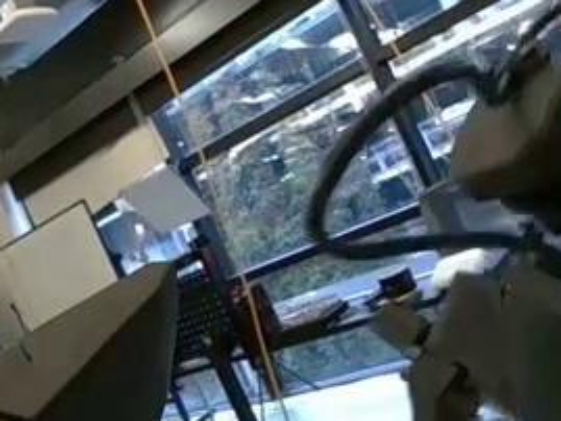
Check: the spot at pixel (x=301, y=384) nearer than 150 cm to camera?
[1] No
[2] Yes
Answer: [1]
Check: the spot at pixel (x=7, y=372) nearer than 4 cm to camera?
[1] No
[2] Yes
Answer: [1]
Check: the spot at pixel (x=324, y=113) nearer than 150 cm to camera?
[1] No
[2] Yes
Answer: [1]
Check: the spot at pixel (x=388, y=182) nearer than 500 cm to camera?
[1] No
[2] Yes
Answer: [2]
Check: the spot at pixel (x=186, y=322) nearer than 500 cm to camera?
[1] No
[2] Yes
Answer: [2]
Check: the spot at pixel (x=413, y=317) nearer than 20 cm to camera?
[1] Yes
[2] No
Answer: [2]
